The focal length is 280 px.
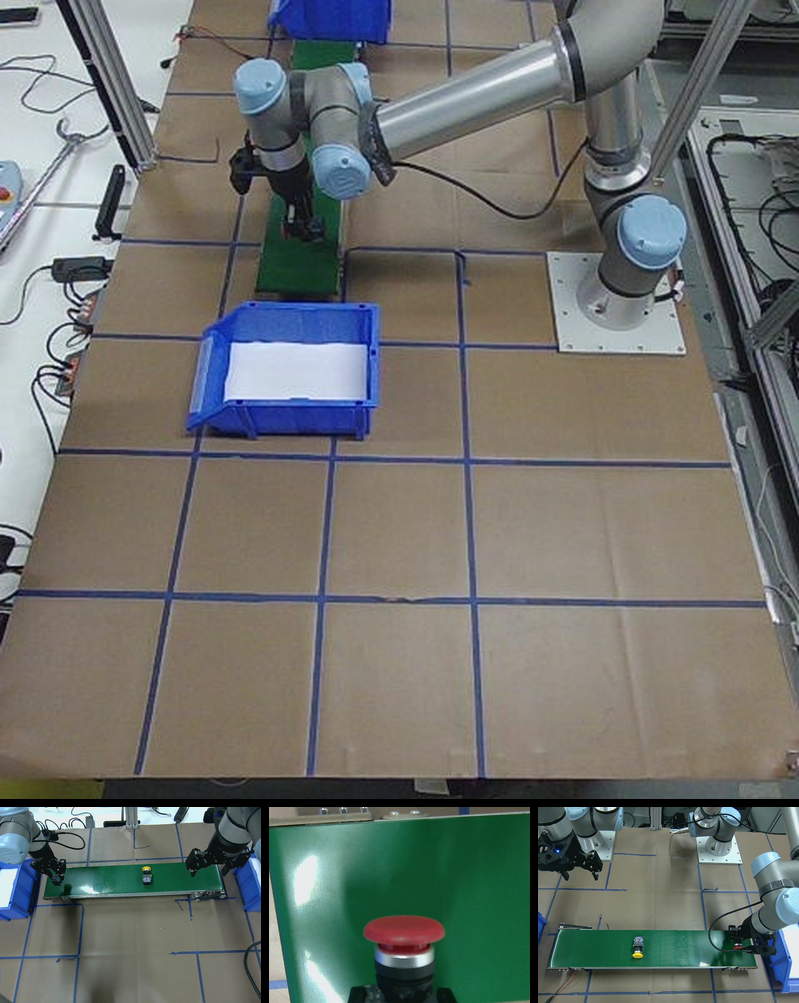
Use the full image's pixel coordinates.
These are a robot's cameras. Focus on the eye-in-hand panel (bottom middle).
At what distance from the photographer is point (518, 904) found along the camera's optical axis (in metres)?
0.225

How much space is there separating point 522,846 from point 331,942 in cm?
16.0

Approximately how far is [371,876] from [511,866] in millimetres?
105

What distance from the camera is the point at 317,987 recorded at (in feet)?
0.736

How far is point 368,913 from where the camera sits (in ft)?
0.702

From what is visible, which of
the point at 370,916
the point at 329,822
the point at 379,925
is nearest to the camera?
the point at 379,925

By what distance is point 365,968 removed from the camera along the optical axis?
0.738ft

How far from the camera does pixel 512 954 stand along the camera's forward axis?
23.5 centimetres

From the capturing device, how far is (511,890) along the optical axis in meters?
0.222

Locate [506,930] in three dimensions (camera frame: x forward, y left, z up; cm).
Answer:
(22.9, -8.4, -2.0)

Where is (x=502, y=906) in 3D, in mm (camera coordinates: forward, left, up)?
(224, -79, -1)

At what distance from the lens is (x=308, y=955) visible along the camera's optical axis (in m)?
0.217

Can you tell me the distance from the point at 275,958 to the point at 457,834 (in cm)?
21.7

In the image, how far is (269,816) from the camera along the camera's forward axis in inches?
9.92

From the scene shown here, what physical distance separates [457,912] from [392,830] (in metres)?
0.080

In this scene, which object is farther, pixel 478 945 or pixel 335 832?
pixel 478 945
